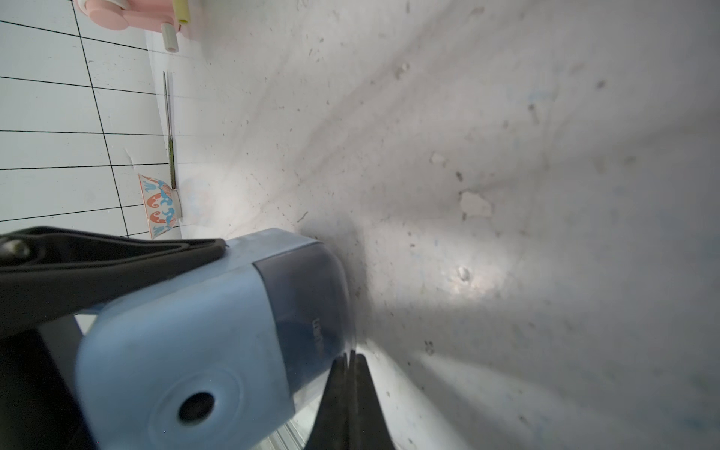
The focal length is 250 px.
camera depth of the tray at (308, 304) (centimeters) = 8.9
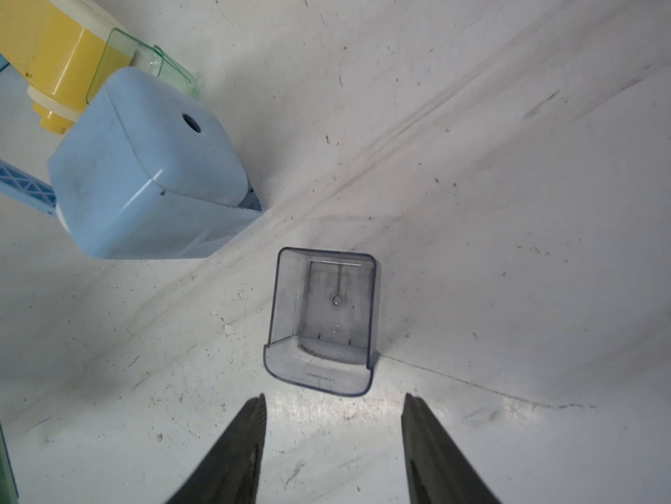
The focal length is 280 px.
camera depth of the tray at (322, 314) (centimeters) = 16.5
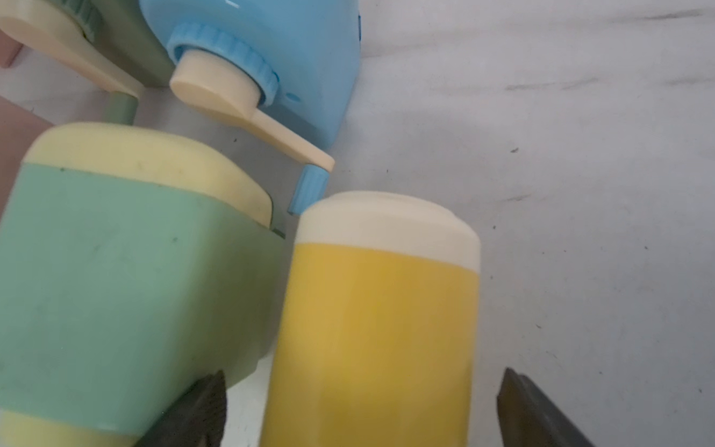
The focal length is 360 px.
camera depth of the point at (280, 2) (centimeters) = 9.6
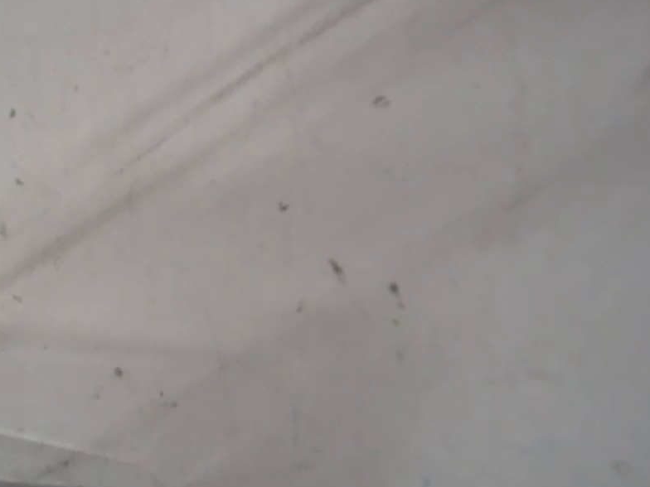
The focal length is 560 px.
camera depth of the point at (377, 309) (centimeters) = 9.6
